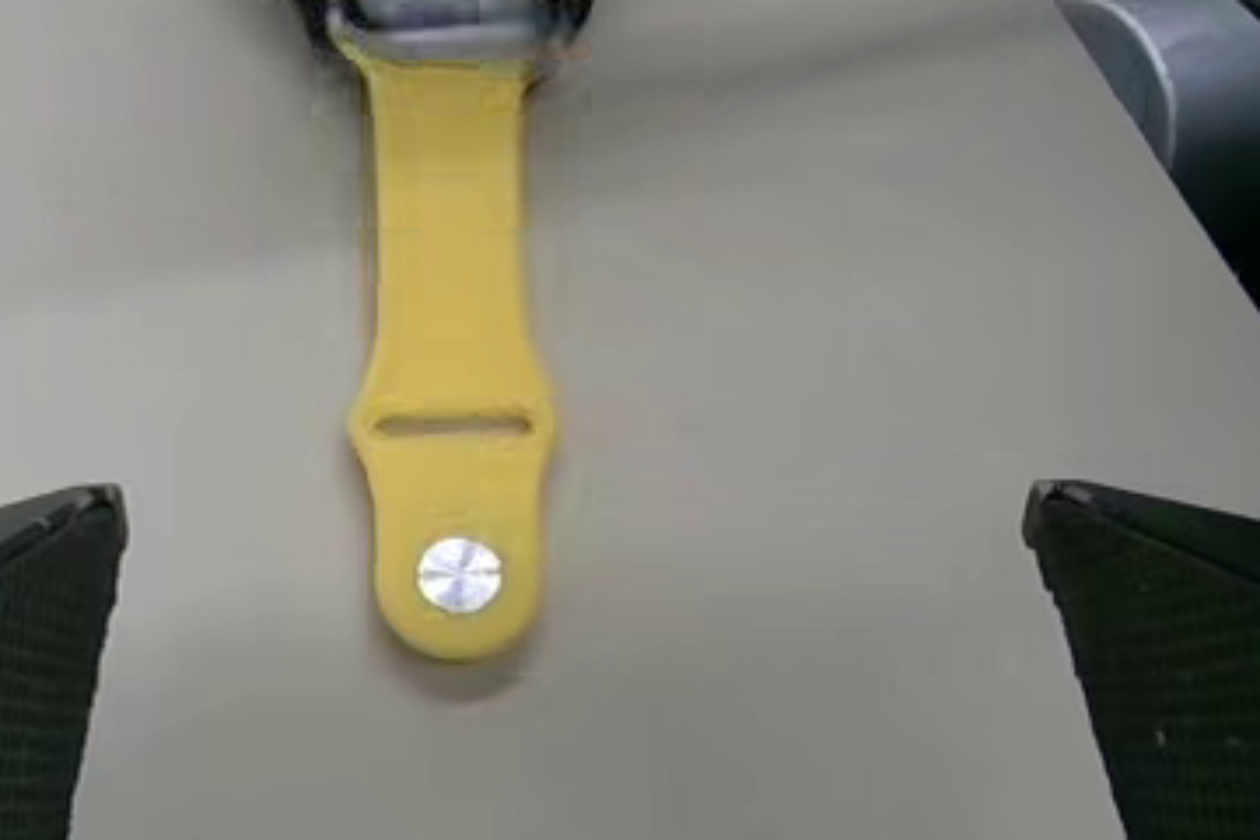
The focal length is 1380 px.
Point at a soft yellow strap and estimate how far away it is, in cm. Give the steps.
Pixel: (453, 421)
Endpoints: (371, 354), (532, 351)
Size in the image = √((532 - 371)² + (354 - 351)²) = 161 px
Real size ≈ 2.3 cm
Distance = focal length · real size / size in the image = 1380 · 2.3 / 161 = 19.7 cm
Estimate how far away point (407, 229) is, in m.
0.21
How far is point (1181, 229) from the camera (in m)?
0.21
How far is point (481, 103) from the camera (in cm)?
21.8
